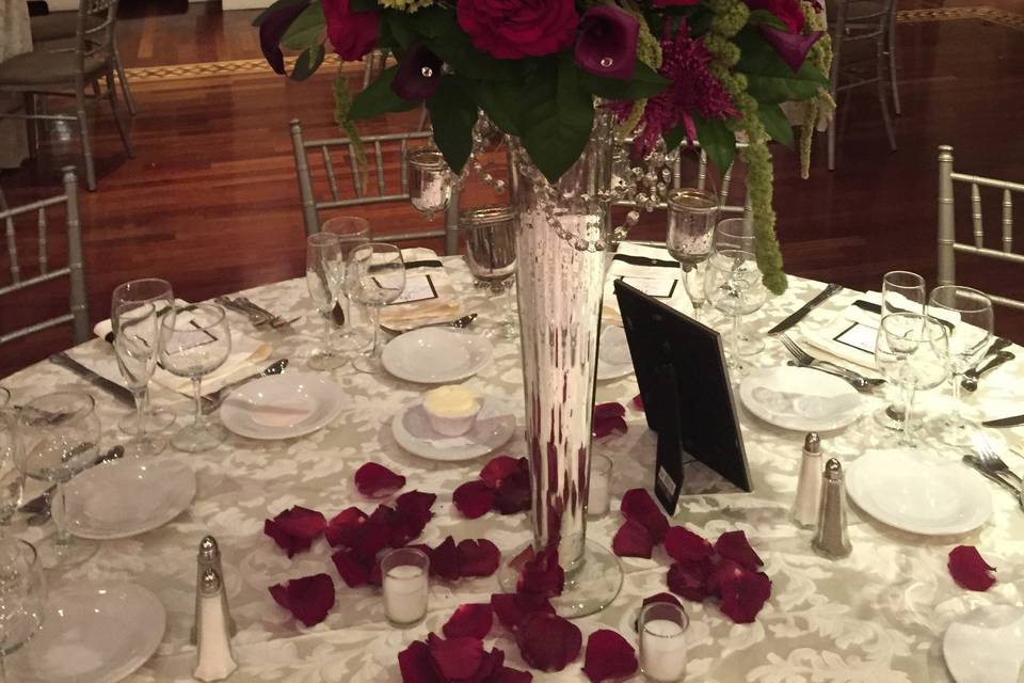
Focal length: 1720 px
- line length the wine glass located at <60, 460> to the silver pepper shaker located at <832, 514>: 0.9 m
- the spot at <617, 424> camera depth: 2.2 m
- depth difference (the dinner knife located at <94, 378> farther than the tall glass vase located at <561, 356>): 0.5 m
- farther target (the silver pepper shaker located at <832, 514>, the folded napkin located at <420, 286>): the folded napkin
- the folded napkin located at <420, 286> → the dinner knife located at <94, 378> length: 0.5 m
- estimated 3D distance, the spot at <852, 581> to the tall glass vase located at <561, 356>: 0.4 m
